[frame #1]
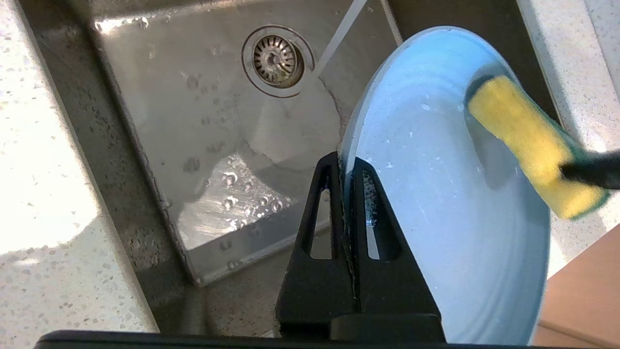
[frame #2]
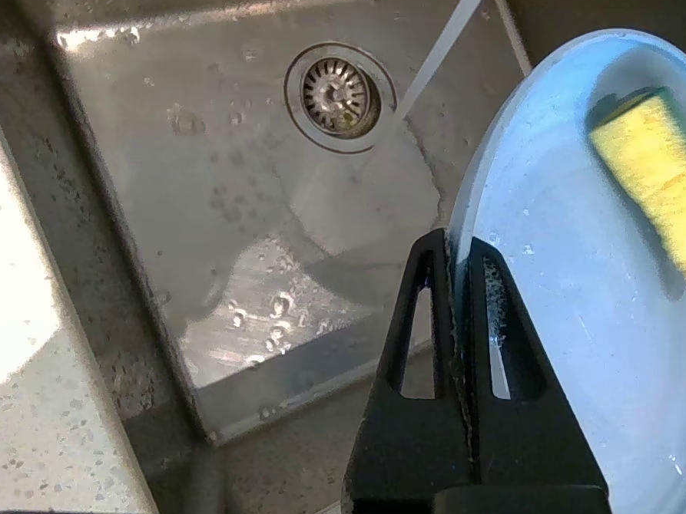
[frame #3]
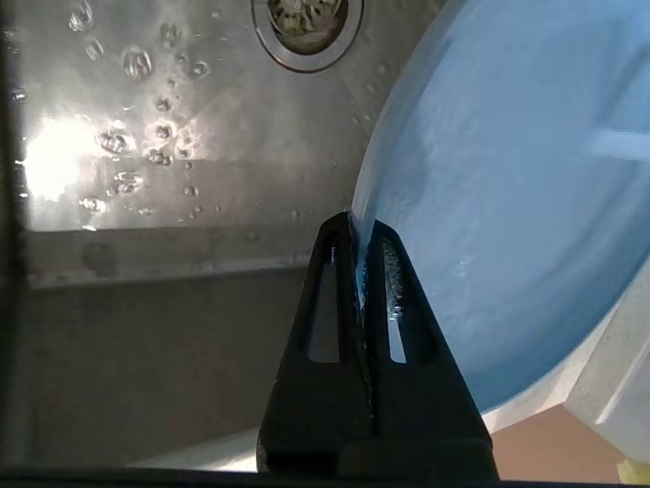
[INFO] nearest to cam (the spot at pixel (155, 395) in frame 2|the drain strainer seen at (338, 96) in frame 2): The spot at pixel (155, 395) in frame 2
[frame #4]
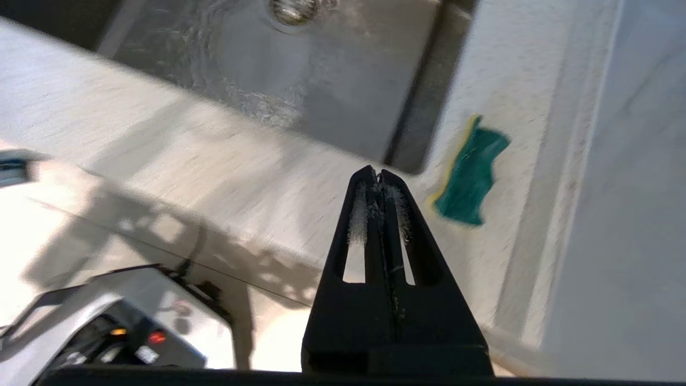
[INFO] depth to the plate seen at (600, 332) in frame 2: 6.9 inches
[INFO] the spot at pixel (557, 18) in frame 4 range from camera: 14.9 inches
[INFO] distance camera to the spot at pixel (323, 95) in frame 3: 17.4 inches
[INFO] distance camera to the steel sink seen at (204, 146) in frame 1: 16.9 inches
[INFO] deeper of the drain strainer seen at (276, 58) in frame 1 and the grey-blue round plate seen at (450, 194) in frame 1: The drain strainer
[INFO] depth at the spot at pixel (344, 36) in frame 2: 20.6 inches
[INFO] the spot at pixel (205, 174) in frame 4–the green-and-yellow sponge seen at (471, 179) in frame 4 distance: 9.5 inches
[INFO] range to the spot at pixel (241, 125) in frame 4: 12.6 inches
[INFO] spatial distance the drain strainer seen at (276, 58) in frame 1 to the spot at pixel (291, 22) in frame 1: 2.8 inches
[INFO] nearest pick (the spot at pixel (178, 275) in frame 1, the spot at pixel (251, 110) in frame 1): The spot at pixel (178, 275) in frame 1
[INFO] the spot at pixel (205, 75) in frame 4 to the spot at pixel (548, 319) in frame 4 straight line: 21.4 inches
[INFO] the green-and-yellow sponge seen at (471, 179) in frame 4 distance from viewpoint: 12.4 inches
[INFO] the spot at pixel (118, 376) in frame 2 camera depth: 10.5 inches
